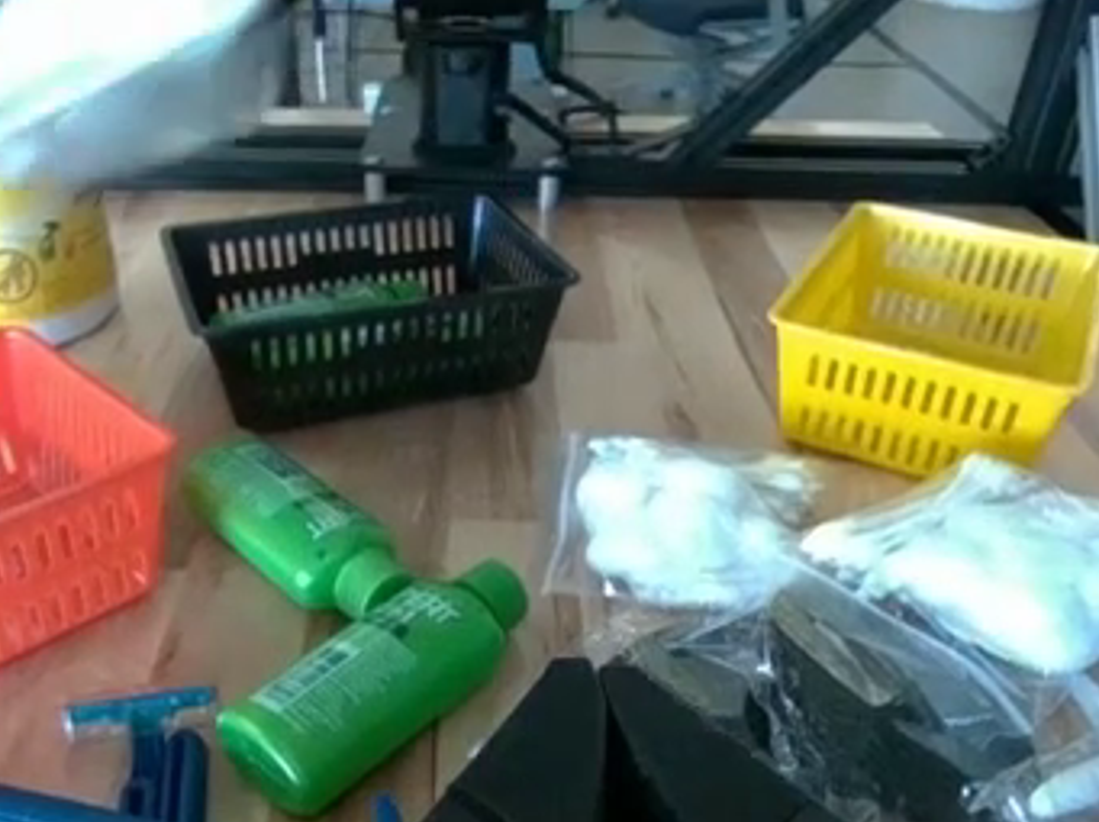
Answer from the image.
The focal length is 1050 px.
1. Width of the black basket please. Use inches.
around 5.9 in
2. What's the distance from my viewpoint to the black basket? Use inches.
around 16.6 in
